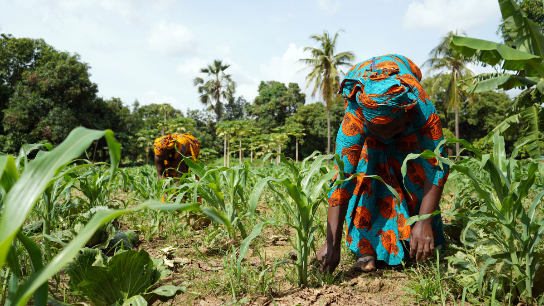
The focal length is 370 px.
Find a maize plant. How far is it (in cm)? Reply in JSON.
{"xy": [303, 200], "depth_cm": 148.9}
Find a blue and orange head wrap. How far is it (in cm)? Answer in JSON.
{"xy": [384, 87], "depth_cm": 144.9}
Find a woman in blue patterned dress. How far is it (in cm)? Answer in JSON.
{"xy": [382, 154], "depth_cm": 185.2}
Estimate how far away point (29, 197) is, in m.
0.729
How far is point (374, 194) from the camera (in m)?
1.875
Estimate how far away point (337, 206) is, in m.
1.681
